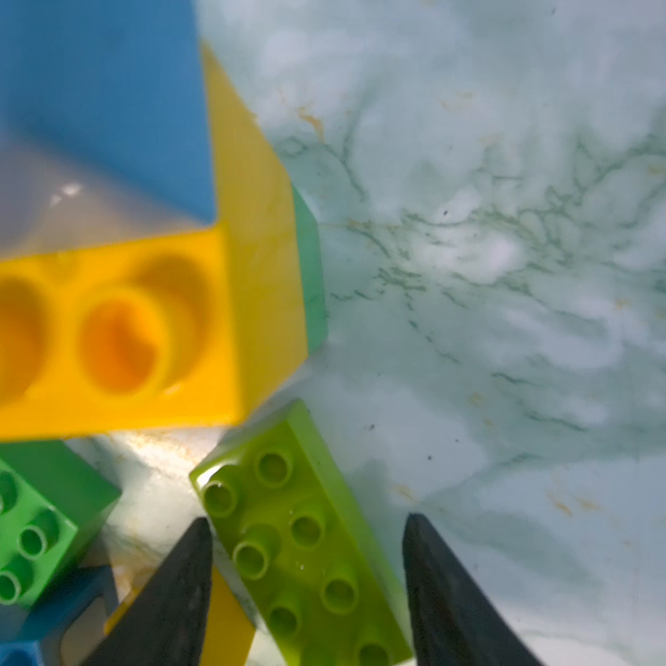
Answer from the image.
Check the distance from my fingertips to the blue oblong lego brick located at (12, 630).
approx 8.5 cm
